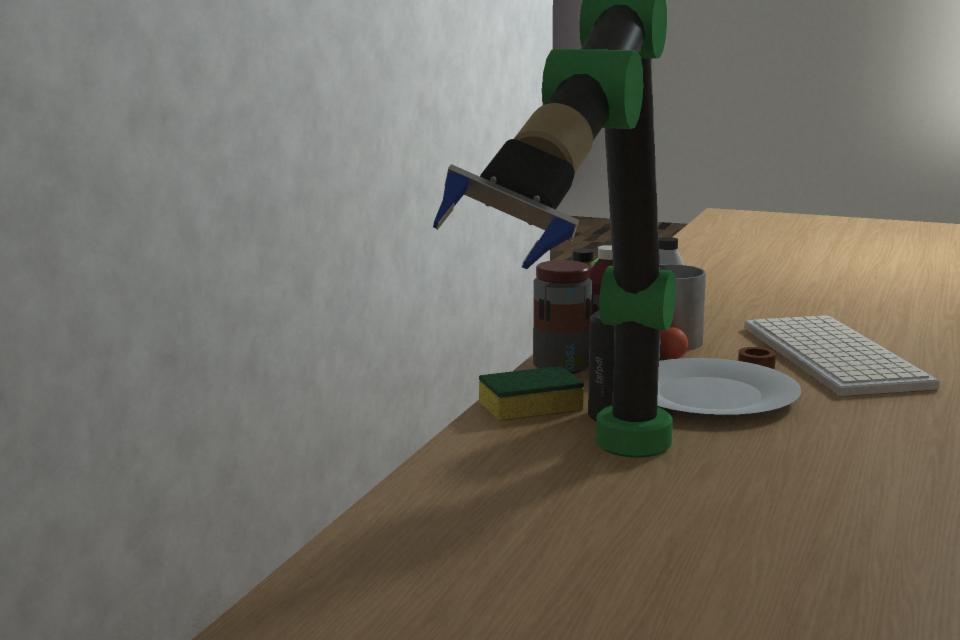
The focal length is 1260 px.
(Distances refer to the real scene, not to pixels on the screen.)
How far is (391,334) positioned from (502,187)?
1.242m

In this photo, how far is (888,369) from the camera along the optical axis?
156.6 cm

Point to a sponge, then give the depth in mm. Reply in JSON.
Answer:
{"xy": [531, 393], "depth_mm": 1444}

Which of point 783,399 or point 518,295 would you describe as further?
point 518,295

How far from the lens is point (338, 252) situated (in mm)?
1911

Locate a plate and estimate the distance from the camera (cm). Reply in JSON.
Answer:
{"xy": [723, 386], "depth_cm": 154.3}

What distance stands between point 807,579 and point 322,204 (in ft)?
3.320

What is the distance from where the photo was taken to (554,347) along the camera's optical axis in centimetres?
158.9

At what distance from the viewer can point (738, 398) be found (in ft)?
4.921

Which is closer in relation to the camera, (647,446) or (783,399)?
(647,446)

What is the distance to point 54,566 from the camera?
1365 mm

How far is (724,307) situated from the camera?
191.5 cm

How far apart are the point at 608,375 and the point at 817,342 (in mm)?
409

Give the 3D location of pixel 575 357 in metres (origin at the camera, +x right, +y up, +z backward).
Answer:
(0.121, -0.047, -1.594)

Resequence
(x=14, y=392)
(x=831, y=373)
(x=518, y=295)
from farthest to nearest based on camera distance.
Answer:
(x=518, y=295) → (x=831, y=373) → (x=14, y=392)

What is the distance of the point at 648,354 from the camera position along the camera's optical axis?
51.86 inches

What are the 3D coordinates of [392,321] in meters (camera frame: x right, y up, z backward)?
(-0.147, -0.003, -2.116)

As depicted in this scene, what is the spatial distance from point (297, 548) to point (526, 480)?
707 millimetres

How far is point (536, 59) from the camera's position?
2.665 meters
